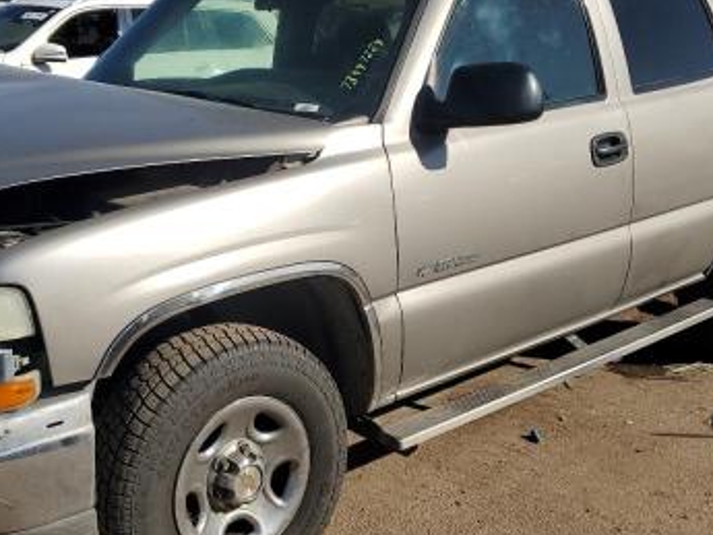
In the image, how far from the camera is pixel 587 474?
4.08 metres

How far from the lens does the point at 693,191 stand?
4552 mm

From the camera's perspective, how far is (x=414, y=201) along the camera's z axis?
334 cm

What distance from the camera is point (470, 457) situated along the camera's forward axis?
4.20 m

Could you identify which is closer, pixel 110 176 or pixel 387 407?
pixel 110 176

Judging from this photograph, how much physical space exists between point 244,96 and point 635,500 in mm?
2023

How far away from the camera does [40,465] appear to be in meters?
2.57

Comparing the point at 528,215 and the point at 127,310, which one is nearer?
the point at 127,310

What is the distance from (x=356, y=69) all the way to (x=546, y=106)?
0.78 metres

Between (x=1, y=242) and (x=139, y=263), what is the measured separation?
15.5 inches

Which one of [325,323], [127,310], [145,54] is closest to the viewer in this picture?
[127,310]

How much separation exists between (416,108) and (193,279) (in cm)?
101

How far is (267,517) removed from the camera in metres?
3.15

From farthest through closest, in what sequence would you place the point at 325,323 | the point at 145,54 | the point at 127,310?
the point at 145,54 → the point at 325,323 → the point at 127,310

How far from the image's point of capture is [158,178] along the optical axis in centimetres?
304

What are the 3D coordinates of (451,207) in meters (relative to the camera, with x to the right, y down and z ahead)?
(0.31, -0.20, 3.46)

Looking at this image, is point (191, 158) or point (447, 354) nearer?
point (191, 158)

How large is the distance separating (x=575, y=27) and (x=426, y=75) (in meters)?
0.90

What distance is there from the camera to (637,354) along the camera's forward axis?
17.8 ft

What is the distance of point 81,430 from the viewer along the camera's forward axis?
263 cm

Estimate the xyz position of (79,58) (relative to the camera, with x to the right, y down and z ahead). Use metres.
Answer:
(-2.62, -1.97, 9.76)

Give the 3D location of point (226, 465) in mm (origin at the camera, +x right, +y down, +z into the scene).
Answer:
(-375, 571, 3006)

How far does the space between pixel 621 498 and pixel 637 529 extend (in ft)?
0.77
